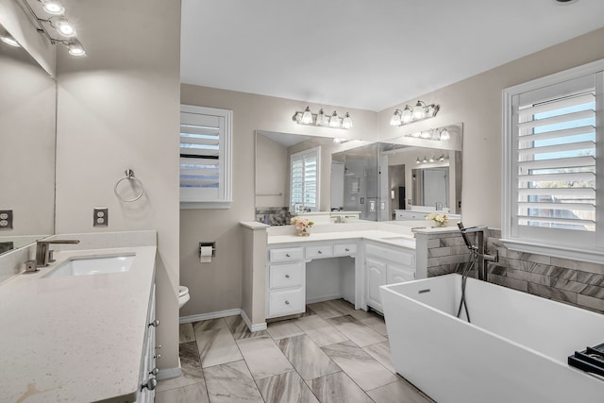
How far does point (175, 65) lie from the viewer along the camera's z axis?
83.4 inches

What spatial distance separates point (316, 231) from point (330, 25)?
2294 millimetres

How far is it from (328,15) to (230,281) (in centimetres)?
270

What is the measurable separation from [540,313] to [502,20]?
1994 mm

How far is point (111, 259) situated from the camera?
178 centimetres

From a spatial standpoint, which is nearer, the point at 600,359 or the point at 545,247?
the point at 600,359

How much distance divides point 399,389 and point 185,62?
123 inches

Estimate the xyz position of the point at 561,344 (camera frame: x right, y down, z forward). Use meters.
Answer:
(1.65, 0.91, 1.96)

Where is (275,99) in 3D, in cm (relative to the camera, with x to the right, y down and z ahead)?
(-32, -120, 362)

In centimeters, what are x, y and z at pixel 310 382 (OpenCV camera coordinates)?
(6, 129, 219)

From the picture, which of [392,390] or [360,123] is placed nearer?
[392,390]

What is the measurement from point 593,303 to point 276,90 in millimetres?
3255

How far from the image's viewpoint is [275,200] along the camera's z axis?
3.58 metres

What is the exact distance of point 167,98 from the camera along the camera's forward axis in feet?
6.91

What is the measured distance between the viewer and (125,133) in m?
2.01

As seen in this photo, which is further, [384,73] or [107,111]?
[384,73]

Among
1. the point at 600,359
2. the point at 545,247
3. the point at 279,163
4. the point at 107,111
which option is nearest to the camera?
the point at 600,359

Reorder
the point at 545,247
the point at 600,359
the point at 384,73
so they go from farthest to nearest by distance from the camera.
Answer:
the point at 384,73 > the point at 545,247 > the point at 600,359

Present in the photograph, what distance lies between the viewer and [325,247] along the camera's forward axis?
131 inches

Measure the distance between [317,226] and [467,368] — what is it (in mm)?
2301

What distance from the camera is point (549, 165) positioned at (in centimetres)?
229

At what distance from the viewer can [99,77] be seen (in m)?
1.94

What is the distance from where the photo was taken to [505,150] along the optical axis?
102 inches
